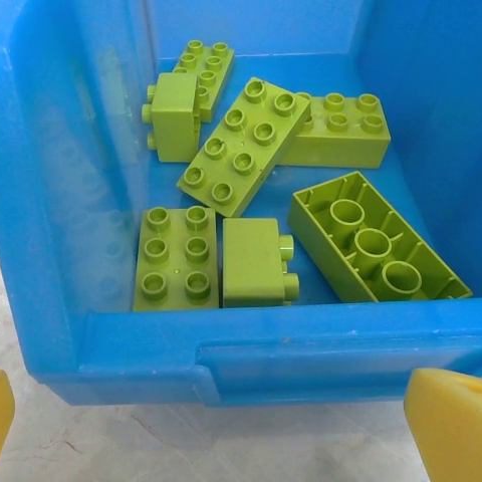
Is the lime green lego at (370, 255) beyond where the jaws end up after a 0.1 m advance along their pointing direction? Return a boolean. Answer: False
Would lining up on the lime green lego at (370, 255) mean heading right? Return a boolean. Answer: True
